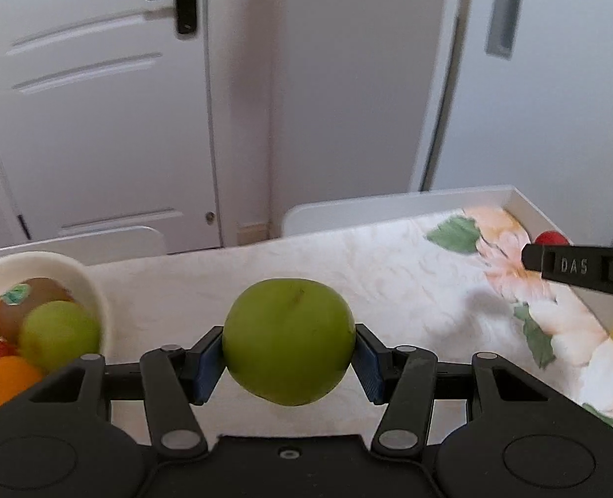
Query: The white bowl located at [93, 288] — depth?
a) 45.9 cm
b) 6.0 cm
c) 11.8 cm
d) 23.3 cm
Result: d) 23.3 cm
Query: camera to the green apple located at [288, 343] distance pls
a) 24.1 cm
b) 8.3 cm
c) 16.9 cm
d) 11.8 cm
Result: d) 11.8 cm
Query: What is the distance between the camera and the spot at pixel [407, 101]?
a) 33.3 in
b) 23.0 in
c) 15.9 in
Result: c) 15.9 in
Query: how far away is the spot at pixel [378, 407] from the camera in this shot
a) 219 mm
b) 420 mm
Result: a) 219 mm
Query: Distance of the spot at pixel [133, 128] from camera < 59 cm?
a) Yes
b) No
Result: b) No
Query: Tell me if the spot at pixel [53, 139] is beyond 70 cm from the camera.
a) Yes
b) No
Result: a) Yes
